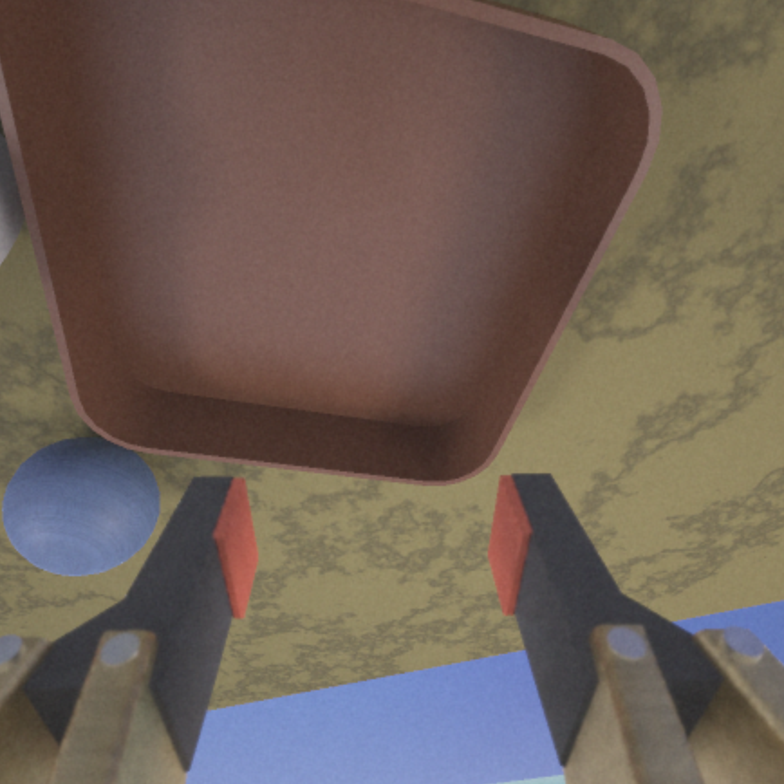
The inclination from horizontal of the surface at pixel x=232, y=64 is 0°.
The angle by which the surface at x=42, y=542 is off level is 22°.
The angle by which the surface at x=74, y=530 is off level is 36°.
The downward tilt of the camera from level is 51°.
